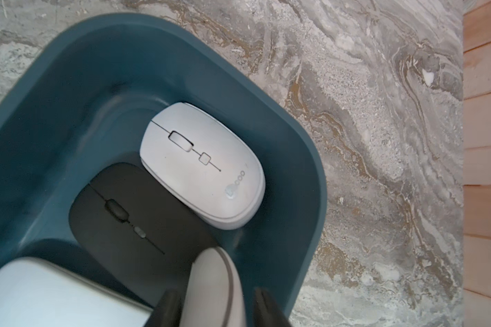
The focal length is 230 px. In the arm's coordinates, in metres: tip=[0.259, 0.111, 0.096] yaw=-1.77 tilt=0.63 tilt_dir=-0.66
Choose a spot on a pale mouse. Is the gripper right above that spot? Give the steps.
Pale mouse: pixel (43, 317)
Where the gripper would land: (191, 258)
Gap right in the picture ≈ -0.080 m
Gap up in the picture ≈ -0.022 m
Picture right, in the arm's axes = (cos(yaw), sin(yaw)) = (cos(-1.77), sin(-1.77)) = (-0.198, -0.980)
Picture up, in the arm's axes = (-sin(yaw), cos(yaw)) = (0.980, -0.198)
Move = gap right × picture right + gap up × picture up = -0.080 × (-0.198, -0.980) + (-0.022) × (0.980, -0.198) = (-0.006, 0.083) m
Goal = tip + move = (0.259, 0.111) + (-0.006, 0.083) = (0.253, 0.194) m
Distance to move = √((-0.006)² + 0.083²) = 0.083 m
Lined up (within 0.02 m)? 0.083 ≥ 0.02, so no
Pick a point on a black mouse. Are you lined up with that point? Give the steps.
Black mouse: pixel (133, 222)
Where the gripper would land: (191, 258)
Gap right in the picture ≈ -0.036 m
Gap up in the picture ≈ 0.023 m
Picture right, in the arm's axes = (cos(yaw), sin(yaw)) = (cos(-1.77), sin(-1.77)) = (-0.198, -0.980)
Picture up, in the arm's axes = (-sin(yaw), cos(yaw)) = (0.980, -0.198)
Move = gap right × picture right + gap up × picture up = -0.036 × (-0.198, -0.980) + 0.023 × (0.980, -0.198) = (0.030, 0.031) m
Goal = tip + move = (0.259, 0.111) + (0.030, 0.031) = (0.289, 0.142) m
Distance to move = √(0.030² + 0.031²) = 0.043 m
Lined up (within 0.02 m)? 0.043 ≥ 0.02, so no
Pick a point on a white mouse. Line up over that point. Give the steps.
White mouse: pixel (202, 165)
Where the gripper would land: (191, 258)
Gap right in the picture ≈ 0.006 m
Gap up in the picture ≈ 0.058 m
Picture right, in the arm's axes = (cos(yaw), sin(yaw)) = (cos(-1.77), sin(-1.77)) = (-0.198, -0.980)
Picture up, in the arm's axes = (-sin(yaw), cos(yaw)) = (0.980, -0.198)
Move = gap right × picture right + gap up × picture up = 0.006 × (-0.198, -0.980) + 0.058 × (0.980, -0.198) = (0.056, -0.017) m
Goal = tip + move = (0.259, 0.111) + (0.056, -0.017) = (0.315, 0.094) m
Distance to move = √(0.056² + (-0.017)²) = 0.059 m
Lined up already (within 0.02 m)? 0.059 ≥ 0.02, so no
